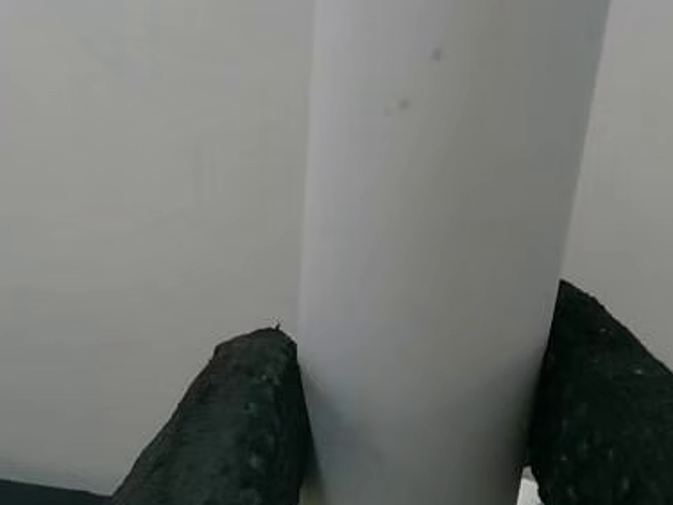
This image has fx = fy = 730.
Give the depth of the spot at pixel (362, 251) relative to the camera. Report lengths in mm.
approx. 73 mm
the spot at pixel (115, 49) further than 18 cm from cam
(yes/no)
yes
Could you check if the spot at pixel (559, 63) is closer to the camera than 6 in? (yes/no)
yes
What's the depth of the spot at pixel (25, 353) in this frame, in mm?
approx. 502 mm
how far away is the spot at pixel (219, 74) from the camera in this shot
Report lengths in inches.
approx. 16.1 in
